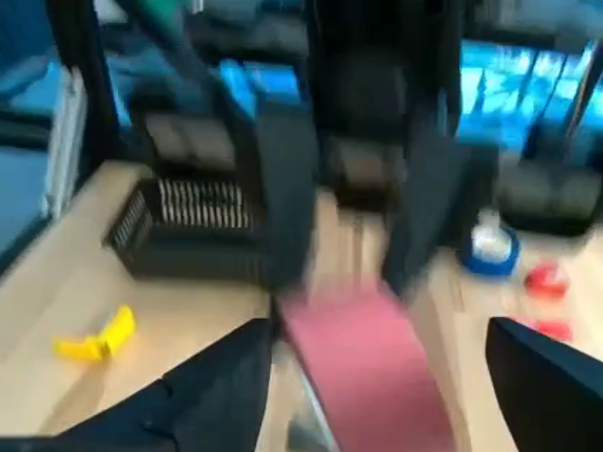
From the wrist camera's view, if the gripper slides right, is it moving away from or toward the blue tape?
toward
Seen from in front of a backlit sign showing this photo, does the blue tape appear to the right or left of the pink tape roll?
right
If I tell someone to run a cable straight from the camera to one object, which needs less cable, the pink tape roll or the blue tape?
the pink tape roll
Someone ordered these by distance from the lens, farthest first: the pink tape roll, then the blue tape. Is that correct or wrong?
wrong
